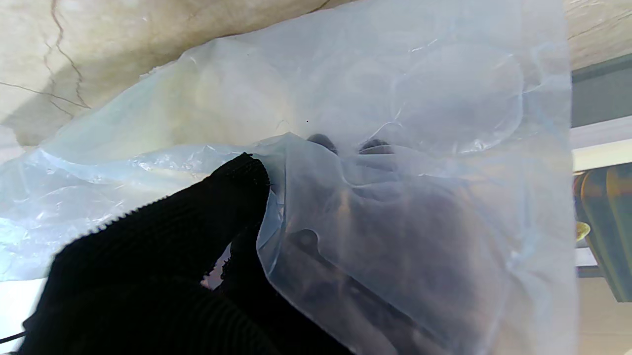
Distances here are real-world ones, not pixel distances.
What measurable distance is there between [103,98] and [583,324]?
2.054 feet

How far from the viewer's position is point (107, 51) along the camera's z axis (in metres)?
0.142

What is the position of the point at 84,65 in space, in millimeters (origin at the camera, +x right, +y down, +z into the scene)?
(-126, -68, 149)

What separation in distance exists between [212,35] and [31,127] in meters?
0.181

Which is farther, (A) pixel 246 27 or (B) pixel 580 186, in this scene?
(B) pixel 580 186

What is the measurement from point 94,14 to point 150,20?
0.072 feet

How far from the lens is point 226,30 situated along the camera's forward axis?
0.145 metres

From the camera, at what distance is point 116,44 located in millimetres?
138

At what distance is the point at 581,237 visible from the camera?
375 mm

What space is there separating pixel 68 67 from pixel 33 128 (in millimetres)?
106

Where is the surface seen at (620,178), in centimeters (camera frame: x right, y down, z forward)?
(42.0, -1.0, 35.5)

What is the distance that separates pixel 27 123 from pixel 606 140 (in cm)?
64.4

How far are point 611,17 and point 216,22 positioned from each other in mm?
329

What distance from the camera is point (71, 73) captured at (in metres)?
0.153

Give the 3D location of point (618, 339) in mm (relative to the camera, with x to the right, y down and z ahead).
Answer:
(425, 211, 358)

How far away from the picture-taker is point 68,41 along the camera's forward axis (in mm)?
128

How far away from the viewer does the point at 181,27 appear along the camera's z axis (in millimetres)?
136

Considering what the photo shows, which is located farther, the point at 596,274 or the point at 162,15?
the point at 596,274

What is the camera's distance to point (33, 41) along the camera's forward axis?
0.123m

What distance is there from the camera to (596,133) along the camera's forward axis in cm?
37.0
